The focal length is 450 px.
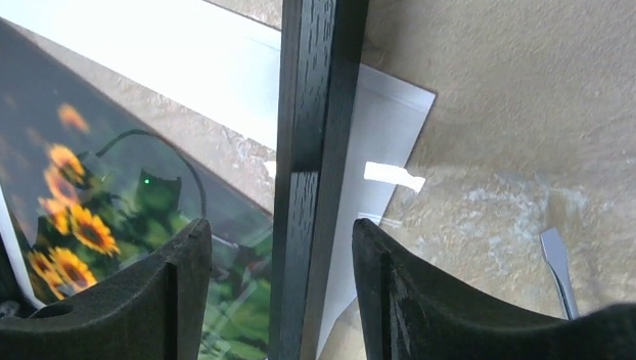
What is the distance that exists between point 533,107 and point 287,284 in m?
0.11

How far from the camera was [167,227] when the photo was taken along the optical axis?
0.25 metres

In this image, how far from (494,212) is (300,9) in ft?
0.31

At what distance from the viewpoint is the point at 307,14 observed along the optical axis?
12.5 cm

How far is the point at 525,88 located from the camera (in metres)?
0.13

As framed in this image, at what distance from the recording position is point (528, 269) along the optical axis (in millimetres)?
164

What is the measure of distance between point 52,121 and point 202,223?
0.561 ft

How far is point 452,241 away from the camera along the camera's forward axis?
0.17 meters

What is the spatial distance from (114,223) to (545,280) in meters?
0.24

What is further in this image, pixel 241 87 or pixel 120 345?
pixel 241 87

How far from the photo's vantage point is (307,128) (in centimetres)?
14.4

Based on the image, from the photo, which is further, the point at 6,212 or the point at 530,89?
the point at 6,212

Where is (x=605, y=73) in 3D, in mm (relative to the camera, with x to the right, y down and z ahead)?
(77, -29, 123)

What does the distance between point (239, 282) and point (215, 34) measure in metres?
0.14

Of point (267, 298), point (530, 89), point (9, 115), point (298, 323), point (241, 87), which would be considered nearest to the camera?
point (530, 89)

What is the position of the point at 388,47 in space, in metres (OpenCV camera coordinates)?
(0.022, -0.043, 0.145)

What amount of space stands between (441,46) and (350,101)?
33 mm

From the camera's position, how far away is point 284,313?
201 mm

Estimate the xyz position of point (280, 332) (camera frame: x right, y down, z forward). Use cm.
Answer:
(-1.8, 7.3, 21.1)

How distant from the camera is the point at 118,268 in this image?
30.7 cm

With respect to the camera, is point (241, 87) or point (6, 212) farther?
point (6, 212)

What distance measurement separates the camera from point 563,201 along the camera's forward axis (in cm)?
14.6

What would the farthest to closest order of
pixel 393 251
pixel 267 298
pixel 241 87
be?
pixel 267 298, pixel 241 87, pixel 393 251
